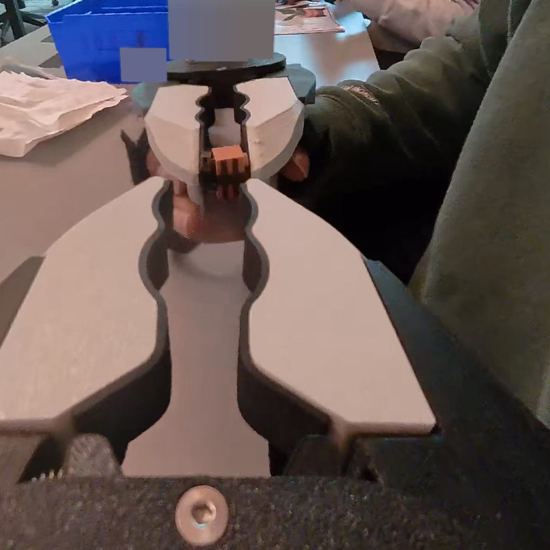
Prompt: How far does the spot at pixel x=505, y=239 lie from the point of view of this shot? Reply in plain English.
Response: The distance between the lens and the spot at pixel x=505, y=239 is 22 cm.

Prompt: How far does the spot at pixel x=8, y=167 lie from the point of view of this shot? Reply in plain English.
Response: The distance between the lens and the spot at pixel x=8, y=167 is 43 cm.

Prompt: How far does the spot at pixel x=39, y=276 lie from the point of view of this shot? Reply in plain English.
Response: The distance between the lens and the spot at pixel x=39, y=276 is 8 cm.

Prompt: How far does the spot at pixel x=498, y=322 lie from the point of view of this shot? Reply in plain English.
Response: The distance between the lens and the spot at pixel x=498, y=322 is 22 cm.

